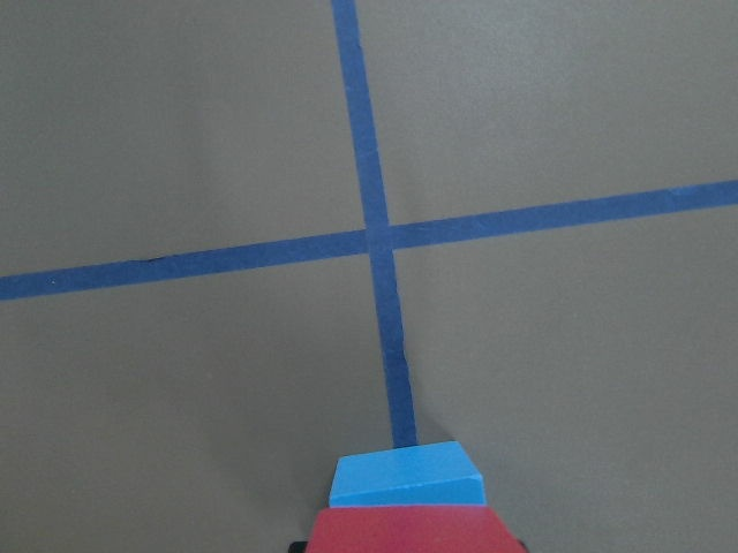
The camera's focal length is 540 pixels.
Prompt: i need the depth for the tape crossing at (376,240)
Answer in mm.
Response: 220 millimetres or so.

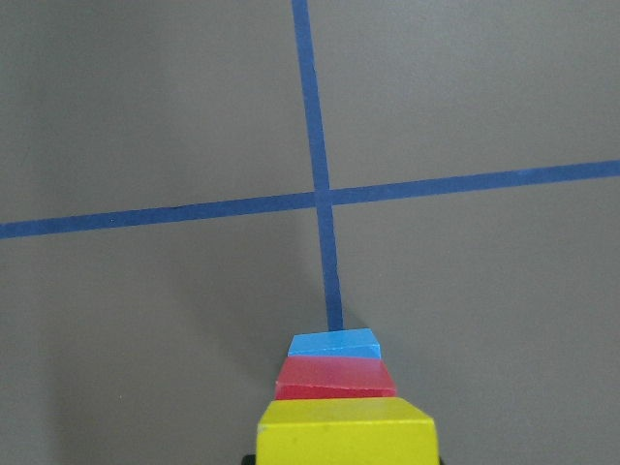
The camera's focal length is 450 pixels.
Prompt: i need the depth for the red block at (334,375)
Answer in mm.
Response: 199 millimetres or so.

